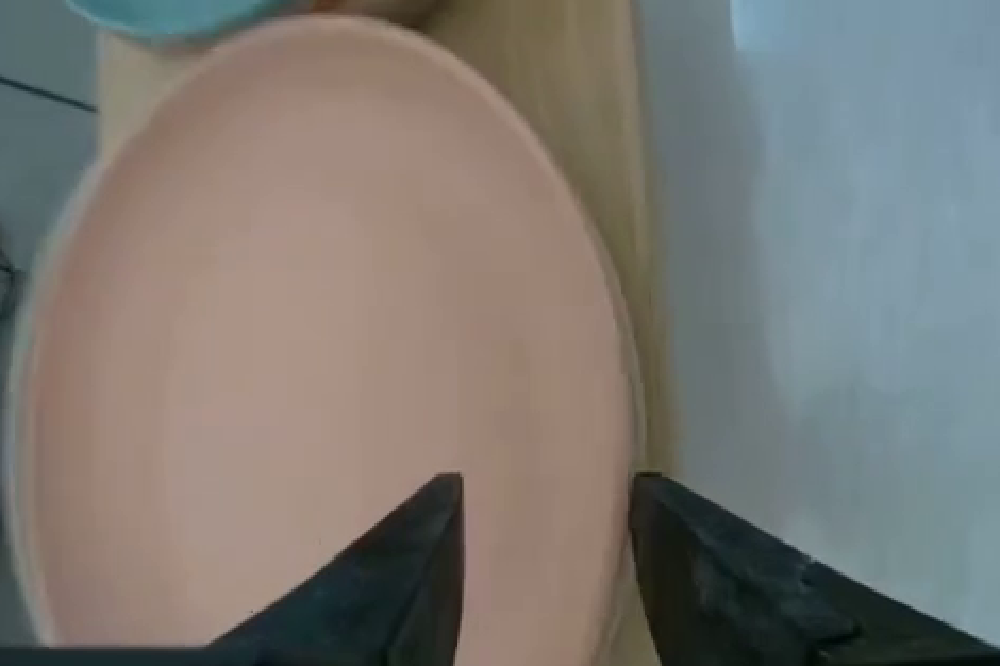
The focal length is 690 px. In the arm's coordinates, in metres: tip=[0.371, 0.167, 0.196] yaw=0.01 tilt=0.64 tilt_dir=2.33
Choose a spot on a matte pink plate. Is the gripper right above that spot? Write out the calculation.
Matte pink plate: pixel (301, 341)
Spot straight below the gripper: (614, 501)
Error right in the image ~ -0.092 m
Error up in the image ~ 0.041 m
Image right, in the arm's axes = (cos(yaw), sin(yaw)) = (cos(0.01), sin(0.01)) = (1.000, 0.010)
Image up, in the arm's axes = (-sin(yaw), cos(yaw)) = (-0.010, 1.000)
Move = error right * image right + error up * image up = -0.092 * (1.000, 0.010) + 0.041 * (-0.010, 1.000) = (-0.092, 0.040) m
Target = tip + move = (0.371, 0.167) + (-0.092, 0.040) = (0.279, 0.207) m
Length of the move = sqrt((-0.092)**2 + 0.040**2) = 0.100 m
Lined up (within 0.02 m)? 0.100 >= 0.02, so no
